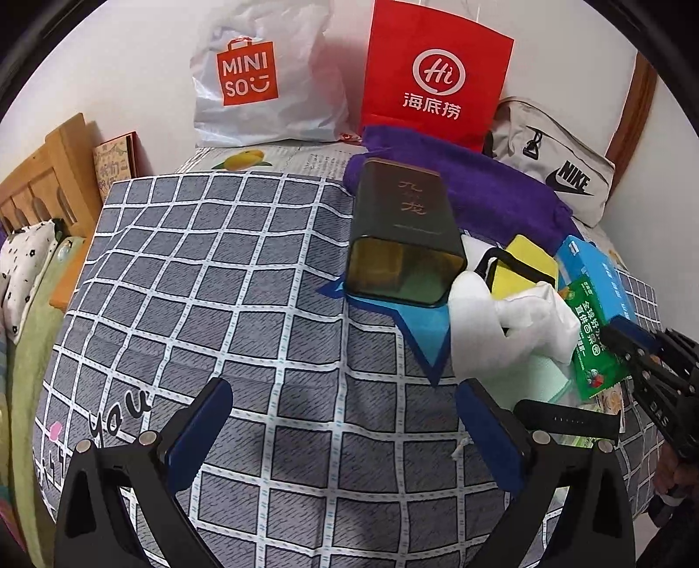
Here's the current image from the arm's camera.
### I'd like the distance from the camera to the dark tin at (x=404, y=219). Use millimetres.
172

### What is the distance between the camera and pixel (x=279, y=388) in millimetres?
154

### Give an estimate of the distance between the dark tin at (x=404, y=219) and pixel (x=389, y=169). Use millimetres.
75

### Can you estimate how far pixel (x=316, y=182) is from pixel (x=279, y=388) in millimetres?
214

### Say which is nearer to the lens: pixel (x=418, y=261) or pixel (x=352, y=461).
pixel (x=352, y=461)

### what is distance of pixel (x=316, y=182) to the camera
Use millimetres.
268

